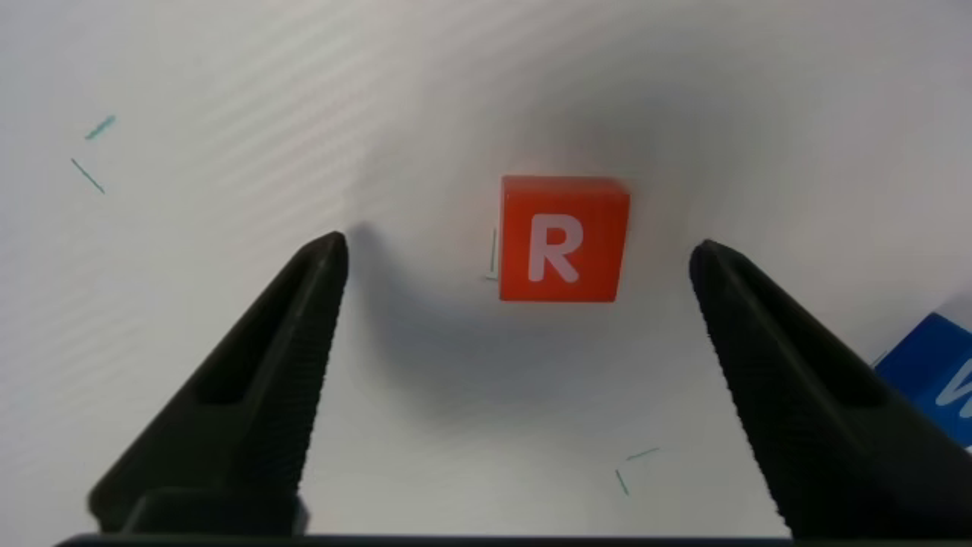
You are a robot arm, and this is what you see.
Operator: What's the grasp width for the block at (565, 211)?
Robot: approx. 0.029 m
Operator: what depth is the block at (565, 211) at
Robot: approx. 0.112 m
